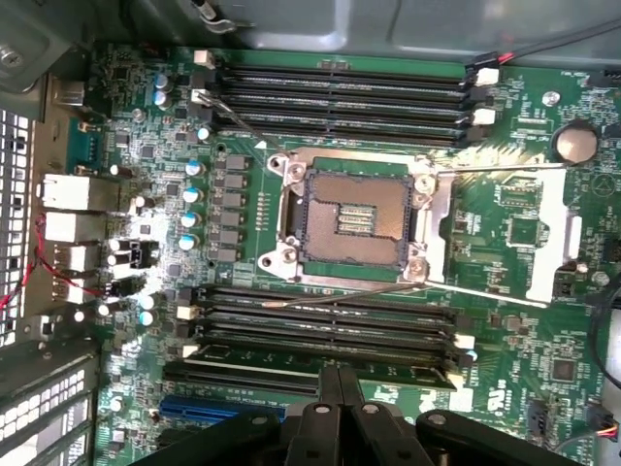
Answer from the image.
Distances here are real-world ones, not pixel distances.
dist the point at (45, 137) to the point at (601, 448)?
Estimated: 344 mm.
what is distance of the CPU socket at (350, 218) to the camera
213 mm from the camera.
Is the point at (45, 137) nearer than 80 mm to the camera or not? True or false?
false
